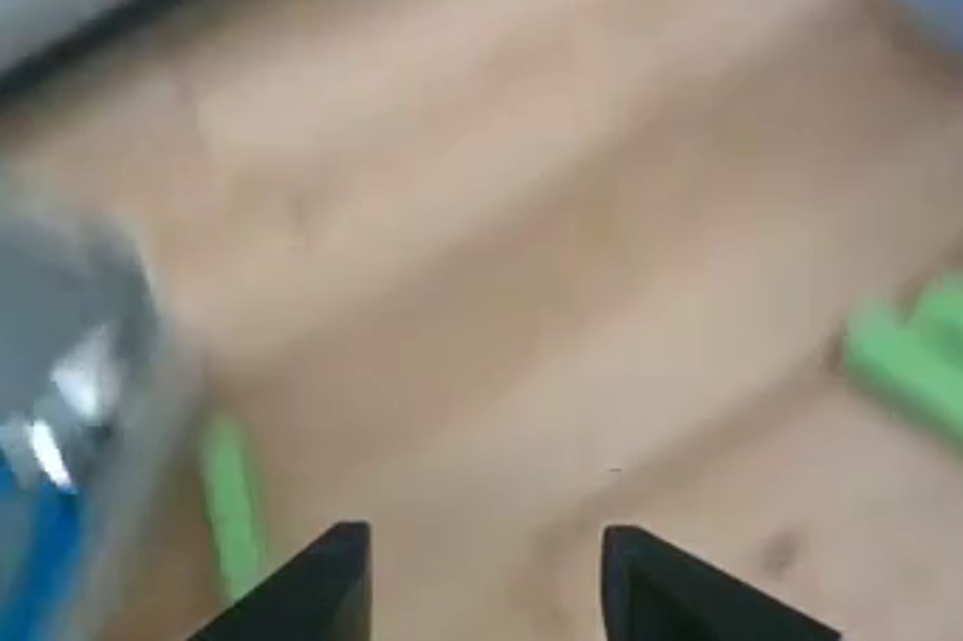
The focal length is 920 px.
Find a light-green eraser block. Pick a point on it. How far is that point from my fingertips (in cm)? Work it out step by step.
Where the fingertips would meet: at (488, 561), depth ≈ 11.0 cm
Light-green eraser block: at (893, 362), depth ≈ 29.8 cm
Forward = object depth - fingertip depth = 29.8 - 11.0 = 18.8 cm
Right of the fingertips ≈ 15.1 cm
Down from the fingertips ≈ -3.2 cm
Distance = √(forward² + right² + down²) = √(18.8² + 15.1² + (-3.2)²) = 24.3 cm
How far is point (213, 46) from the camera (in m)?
0.35
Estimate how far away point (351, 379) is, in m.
0.32
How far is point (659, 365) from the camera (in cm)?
31.5
